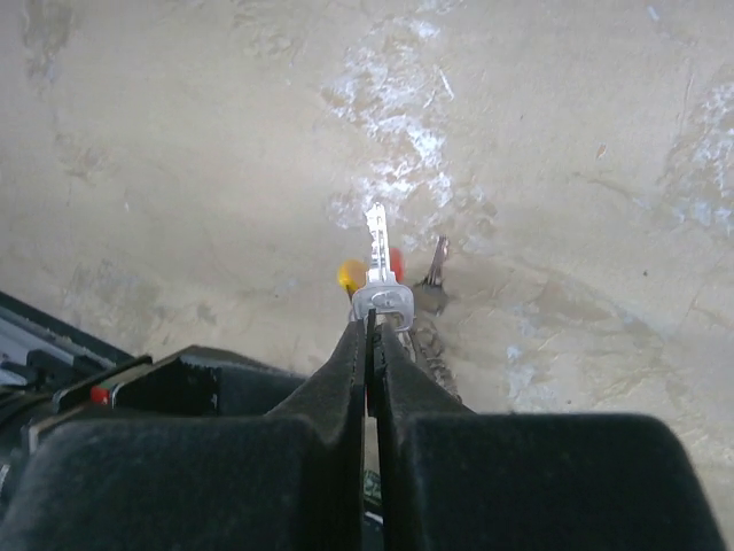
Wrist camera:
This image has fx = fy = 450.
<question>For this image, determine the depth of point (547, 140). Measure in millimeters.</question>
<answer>264 mm</answer>
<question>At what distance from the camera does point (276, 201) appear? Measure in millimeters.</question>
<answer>351 mm</answer>
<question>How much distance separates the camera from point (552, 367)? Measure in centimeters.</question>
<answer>27.5 cm</answer>
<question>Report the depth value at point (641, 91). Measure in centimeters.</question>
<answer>24.1 cm</answer>
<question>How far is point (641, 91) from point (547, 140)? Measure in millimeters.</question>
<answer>53 mm</answer>
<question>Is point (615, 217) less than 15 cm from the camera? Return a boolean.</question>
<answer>False</answer>
